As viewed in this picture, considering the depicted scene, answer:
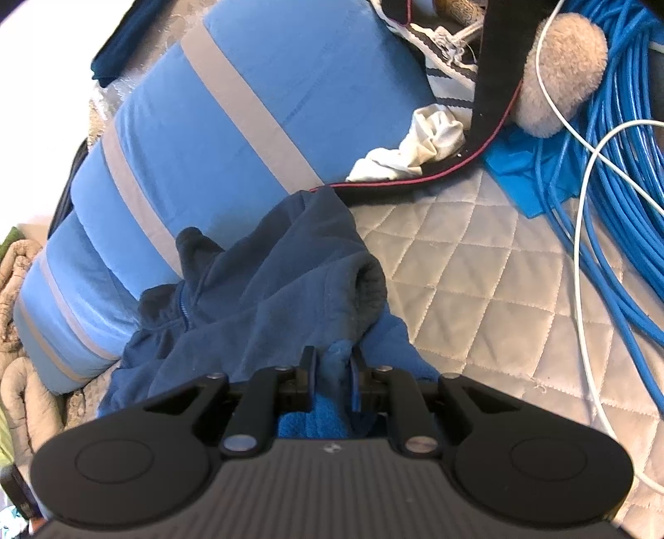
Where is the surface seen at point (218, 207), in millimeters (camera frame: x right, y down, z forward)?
(-147, -94, 371)

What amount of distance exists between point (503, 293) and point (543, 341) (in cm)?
4.6

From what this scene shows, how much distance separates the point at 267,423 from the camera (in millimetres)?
64

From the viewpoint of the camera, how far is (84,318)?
0.495m

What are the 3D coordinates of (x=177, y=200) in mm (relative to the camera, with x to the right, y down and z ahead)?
(-210, -109, 373)

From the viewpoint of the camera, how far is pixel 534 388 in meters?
0.136

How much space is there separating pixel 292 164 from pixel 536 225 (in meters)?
0.263

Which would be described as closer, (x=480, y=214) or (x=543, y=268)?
(x=543, y=268)

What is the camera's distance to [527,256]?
18.7 cm

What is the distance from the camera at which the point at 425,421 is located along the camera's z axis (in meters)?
0.064

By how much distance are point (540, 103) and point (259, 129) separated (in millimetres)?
290

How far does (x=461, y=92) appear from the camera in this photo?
252mm

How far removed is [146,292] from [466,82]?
49.3 centimetres

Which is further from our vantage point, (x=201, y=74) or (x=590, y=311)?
(x=201, y=74)

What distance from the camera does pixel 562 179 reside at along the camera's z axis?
0.619 ft

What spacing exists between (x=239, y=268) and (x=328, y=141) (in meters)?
0.171

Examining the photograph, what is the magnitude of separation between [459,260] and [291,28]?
30.3cm

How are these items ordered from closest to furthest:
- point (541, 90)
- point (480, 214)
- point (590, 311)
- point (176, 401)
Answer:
point (176, 401)
point (590, 311)
point (541, 90)
point (480, 214)

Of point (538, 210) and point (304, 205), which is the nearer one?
point (538, 210)

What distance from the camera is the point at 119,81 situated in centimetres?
35.5

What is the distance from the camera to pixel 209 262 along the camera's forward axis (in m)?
0.351

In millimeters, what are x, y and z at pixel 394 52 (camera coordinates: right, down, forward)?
(67, -249, 264)

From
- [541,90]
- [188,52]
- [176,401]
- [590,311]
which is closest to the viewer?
[176,401]
